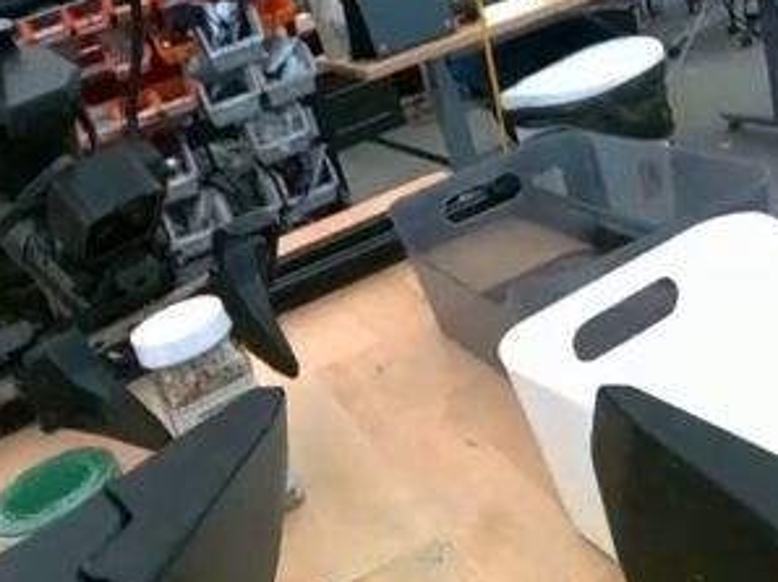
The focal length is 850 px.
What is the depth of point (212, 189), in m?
2.269
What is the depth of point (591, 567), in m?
0.317
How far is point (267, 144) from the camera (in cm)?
223.7
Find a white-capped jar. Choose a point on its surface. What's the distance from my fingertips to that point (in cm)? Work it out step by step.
Where the fingertips would meet: at (439, 418), depth ≈ 10.9 cm
White-capped jar: at (191, 358), depth ≈ 37.1 cm
Ahead = object depth − fingertip depth = 37.1 − 10.9 = 26.2 cm
Right of the fingertips ≈ -8.3 cm
Down from the fingertips ≈ 1.9 cm
Total distance = √(ahead² + right² + down²) = √(26.2² + (-8.3)² + 1.9²) = 27.5 cm
